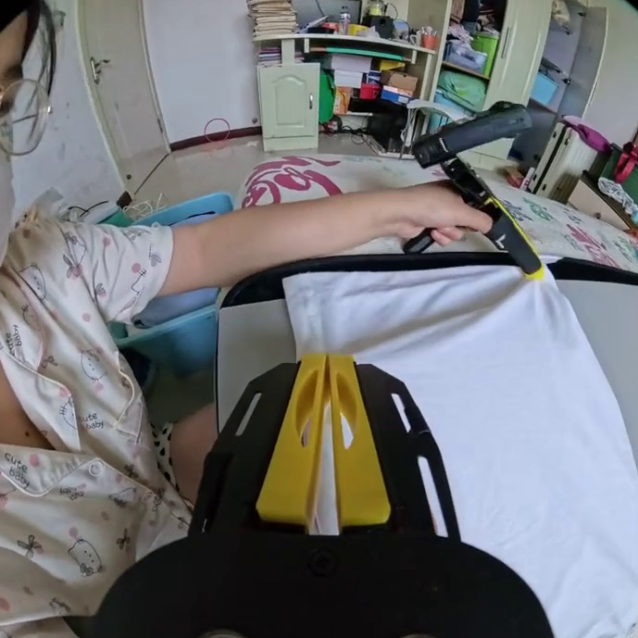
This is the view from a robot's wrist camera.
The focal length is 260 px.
From the camera's point of view, how much farther is point (199, 421) than point (394, 302)? A rough figure will do.

15 centimeters.

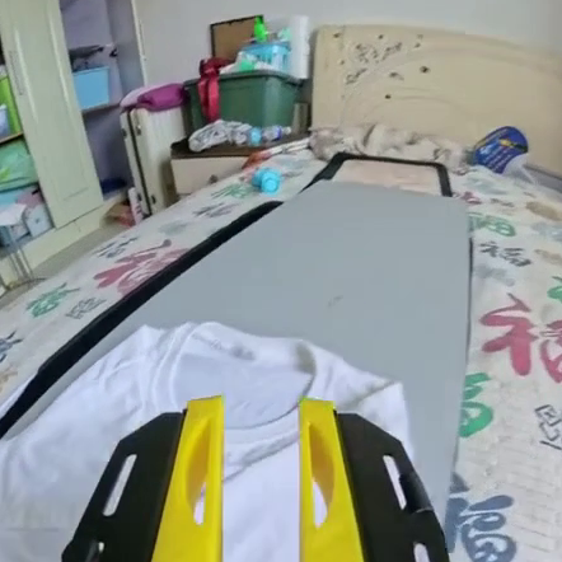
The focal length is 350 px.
From the camera's point of view, how much farther is point (488, 130) than point (66, 516)? A rough figure will do.

140 centimeters.

